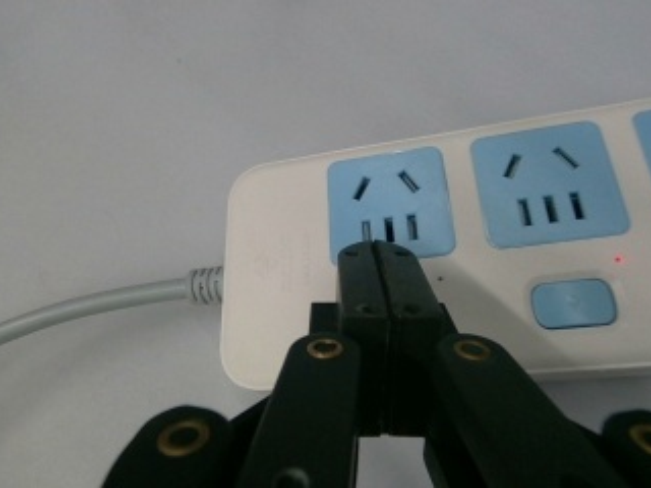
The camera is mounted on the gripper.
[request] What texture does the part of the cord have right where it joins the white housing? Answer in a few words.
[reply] Ridged, with grooves
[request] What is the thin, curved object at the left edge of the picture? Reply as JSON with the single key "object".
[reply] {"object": "grey power cable"}
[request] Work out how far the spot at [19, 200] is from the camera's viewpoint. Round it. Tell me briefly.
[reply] Around 0.21 metres.
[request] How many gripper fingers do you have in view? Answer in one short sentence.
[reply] I have two gripper fingers in view.
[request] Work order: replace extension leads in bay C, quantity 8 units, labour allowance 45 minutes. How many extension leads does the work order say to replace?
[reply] The work order says to replace 8 units.
